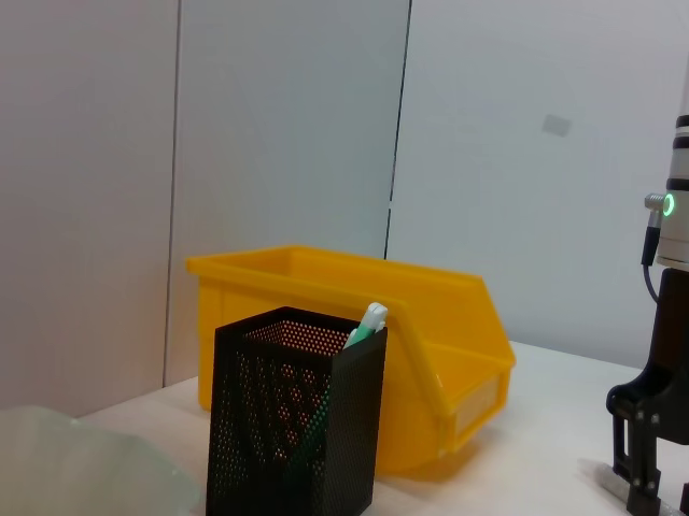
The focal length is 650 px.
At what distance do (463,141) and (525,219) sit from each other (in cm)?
12.7

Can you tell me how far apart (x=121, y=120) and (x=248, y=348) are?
0.23m

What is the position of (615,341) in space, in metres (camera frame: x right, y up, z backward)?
(0.327, -0.095, -0.777)

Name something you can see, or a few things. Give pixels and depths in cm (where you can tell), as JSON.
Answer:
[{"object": "trash can", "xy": [431, 334]}, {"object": "pen holder", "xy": [296, 420], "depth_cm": 33.3}]

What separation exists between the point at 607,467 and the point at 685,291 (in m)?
0.15

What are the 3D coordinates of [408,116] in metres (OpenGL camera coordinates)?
(0.094, 0.189, -0.860)

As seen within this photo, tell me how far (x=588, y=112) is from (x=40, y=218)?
60.8 centimetres

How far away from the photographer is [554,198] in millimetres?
791

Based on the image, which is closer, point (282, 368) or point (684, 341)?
point (282, 368)

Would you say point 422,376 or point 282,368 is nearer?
point 282,368

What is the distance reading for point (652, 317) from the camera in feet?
2.49

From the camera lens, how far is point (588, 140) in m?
0.77

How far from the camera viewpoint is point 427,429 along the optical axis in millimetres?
407

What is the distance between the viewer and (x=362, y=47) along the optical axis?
76.0 cm

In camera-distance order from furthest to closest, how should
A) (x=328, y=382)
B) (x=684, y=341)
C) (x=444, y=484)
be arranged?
(x=444, y=484) > (x=684, y=341) > (x=328, y=382)

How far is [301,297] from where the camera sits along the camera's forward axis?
43.9 centimetres

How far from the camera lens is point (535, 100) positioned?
2.599ft

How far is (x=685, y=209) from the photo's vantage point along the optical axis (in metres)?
0.36
